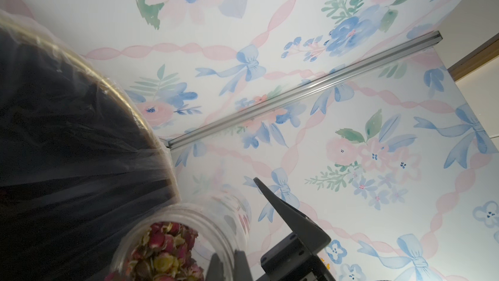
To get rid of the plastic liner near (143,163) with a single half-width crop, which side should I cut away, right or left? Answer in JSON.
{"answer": "left"}
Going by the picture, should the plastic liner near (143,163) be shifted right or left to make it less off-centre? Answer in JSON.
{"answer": "right"}
